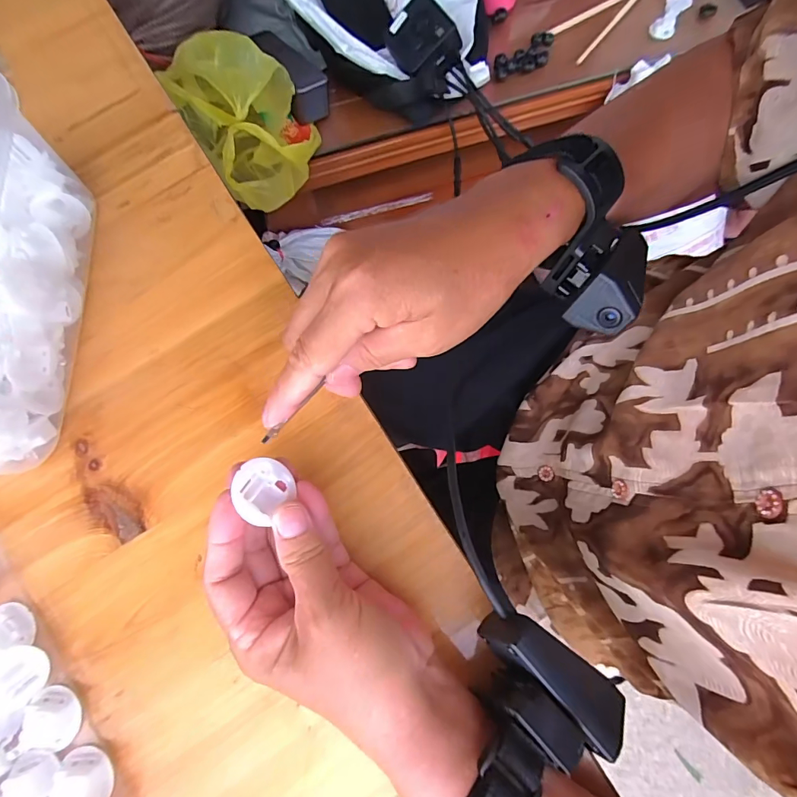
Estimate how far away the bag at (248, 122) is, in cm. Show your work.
Edges: (194, 34), (296, 193)
Real span: about 23.2 cm
Span in pixels = sqrt((296 - 194)^2 + (193 - 34)^2) = 189 px
Focal length: about 430 px
Depth = focal length * real span / span in pixels = 430 * 23.2 / 189 = 52.8 cm
